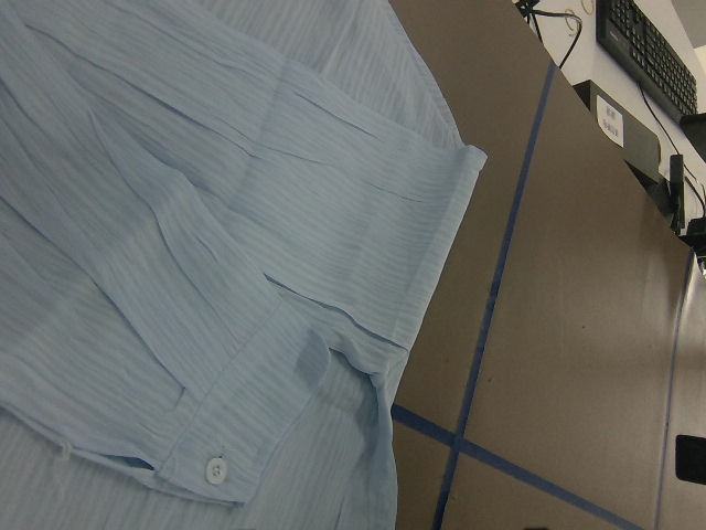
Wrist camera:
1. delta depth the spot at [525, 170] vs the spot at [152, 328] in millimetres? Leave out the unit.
236
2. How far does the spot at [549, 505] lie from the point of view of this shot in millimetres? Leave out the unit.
460
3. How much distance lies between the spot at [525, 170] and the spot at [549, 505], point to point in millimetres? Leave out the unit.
306
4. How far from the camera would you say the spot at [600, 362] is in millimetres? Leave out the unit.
546
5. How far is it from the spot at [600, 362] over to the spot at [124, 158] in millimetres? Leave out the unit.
503
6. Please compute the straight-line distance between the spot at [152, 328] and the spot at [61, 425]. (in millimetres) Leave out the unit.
55
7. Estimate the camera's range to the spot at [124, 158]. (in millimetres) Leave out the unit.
244
